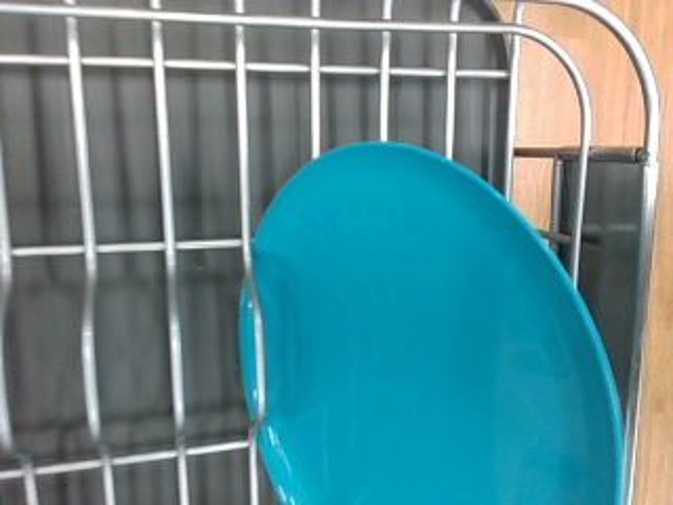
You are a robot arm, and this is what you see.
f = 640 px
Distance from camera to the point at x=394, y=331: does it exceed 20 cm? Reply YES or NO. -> YES
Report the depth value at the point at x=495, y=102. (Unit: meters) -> 0.309 m.
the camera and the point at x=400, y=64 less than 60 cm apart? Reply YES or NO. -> YES
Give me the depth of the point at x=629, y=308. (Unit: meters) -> 0.255 m, roughly.
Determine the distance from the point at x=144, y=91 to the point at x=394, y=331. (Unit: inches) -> I'd say 5.7 in.
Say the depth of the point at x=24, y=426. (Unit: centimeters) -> It's roughly 27.7 cm from the lens.
